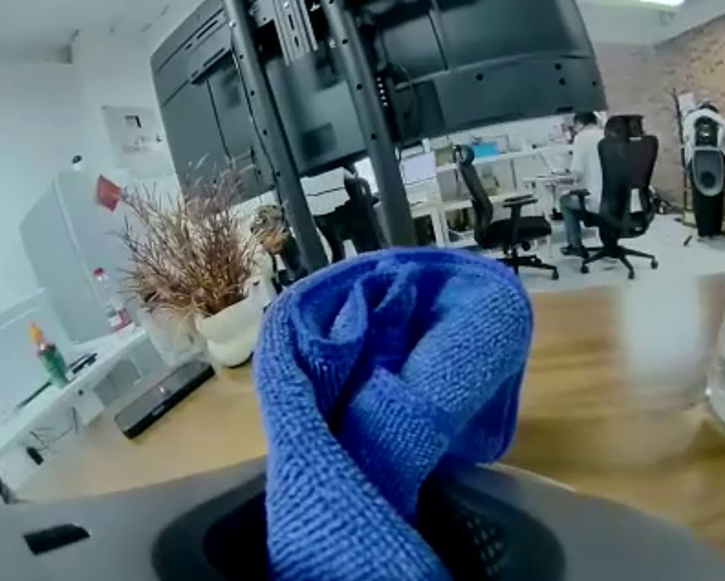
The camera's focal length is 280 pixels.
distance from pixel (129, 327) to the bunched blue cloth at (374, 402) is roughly 941 millimetres
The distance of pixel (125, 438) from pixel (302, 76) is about 727 millimetres.
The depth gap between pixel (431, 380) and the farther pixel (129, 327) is 612 millimetres.
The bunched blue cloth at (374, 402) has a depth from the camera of 80 millimetres.
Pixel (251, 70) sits 473 millimetres from the camera.
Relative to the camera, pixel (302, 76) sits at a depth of 530 millimetres.
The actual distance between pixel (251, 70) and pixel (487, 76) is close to 455 millimetres.
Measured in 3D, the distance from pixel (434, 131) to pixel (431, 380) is 551 millimetres.
